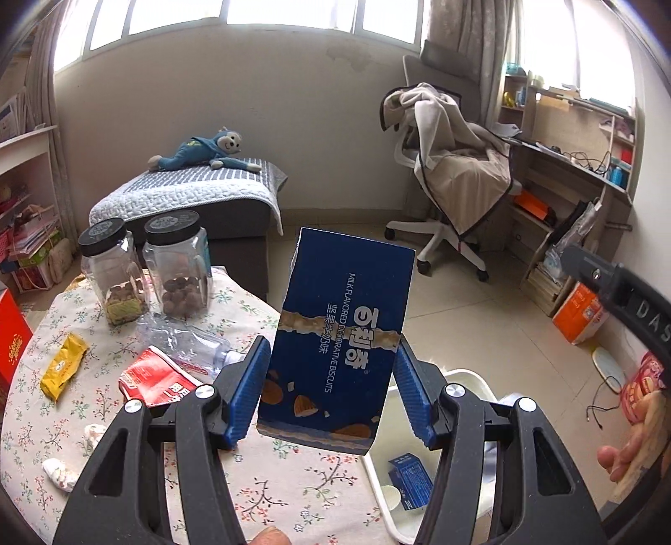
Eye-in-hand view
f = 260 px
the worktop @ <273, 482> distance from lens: 205 millimetres
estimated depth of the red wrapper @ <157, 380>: 246 millimetres
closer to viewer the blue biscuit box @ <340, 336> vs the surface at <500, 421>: the surface at <500, 421>
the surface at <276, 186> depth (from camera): 963 millimetres
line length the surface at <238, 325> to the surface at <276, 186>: 719 millimetres
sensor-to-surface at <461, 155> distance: 840 millimetres
